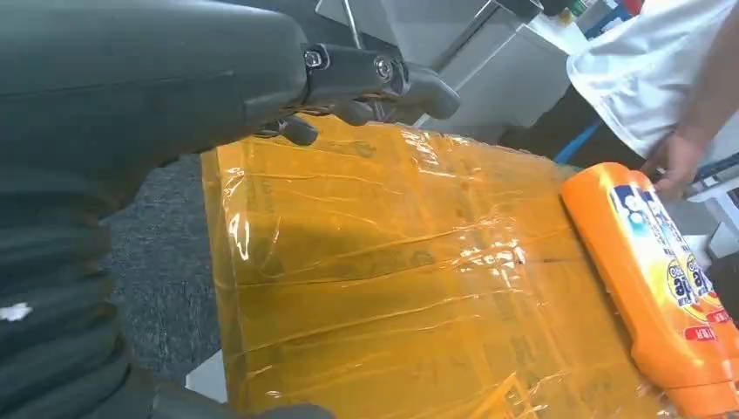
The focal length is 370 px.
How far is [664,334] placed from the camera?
362mm

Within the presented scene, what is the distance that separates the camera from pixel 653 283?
37.8cm

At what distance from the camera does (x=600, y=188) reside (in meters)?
0.428

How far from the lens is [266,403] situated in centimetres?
17.9

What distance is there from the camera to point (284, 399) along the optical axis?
0.606 feet
